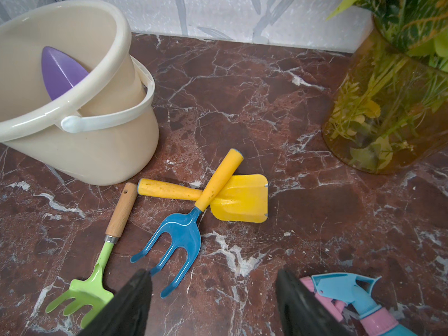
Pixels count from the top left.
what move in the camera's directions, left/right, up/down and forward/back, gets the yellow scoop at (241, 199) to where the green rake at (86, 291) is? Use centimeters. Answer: 22.1 centimetres left, 11.9 centimetres down, 1.4 centimetres back
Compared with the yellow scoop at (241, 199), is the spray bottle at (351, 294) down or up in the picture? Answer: down
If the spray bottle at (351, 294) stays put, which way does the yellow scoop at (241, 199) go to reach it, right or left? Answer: right
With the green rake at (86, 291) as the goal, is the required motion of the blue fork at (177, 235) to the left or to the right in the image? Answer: left
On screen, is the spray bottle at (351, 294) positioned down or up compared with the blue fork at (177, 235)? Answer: down
